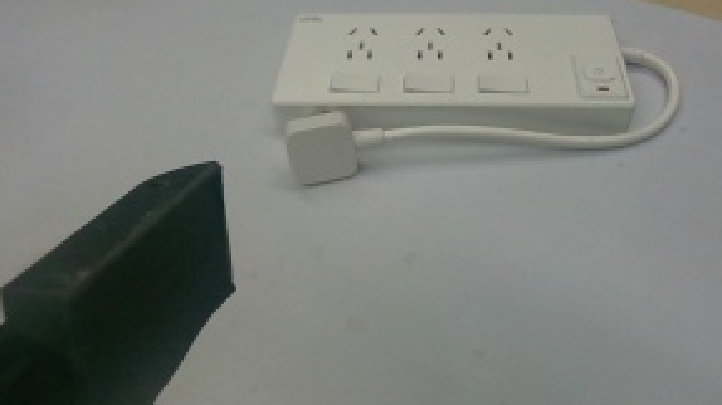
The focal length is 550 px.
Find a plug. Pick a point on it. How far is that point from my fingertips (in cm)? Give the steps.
Where the fingertips would meet: pixel (472, 189), depth ≈ 11.2 cm
Plug: pixel (320, 144), depth ≈ 29.4 cm
Ahead = object depth − fingertip depth = 29.4 − 11.2 = 18.2 cm
Right of the fingertips ≈ -6.7 cm
Down from the fingertips ≈ -1.1 cm
Total distance = √(ahead² + right² + down²) = √(18.2² + (-6.7)² + (-1.1)²) = 19.4 cm
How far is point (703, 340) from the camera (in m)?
0.247
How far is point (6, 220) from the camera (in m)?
0.296
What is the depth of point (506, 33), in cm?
35.3
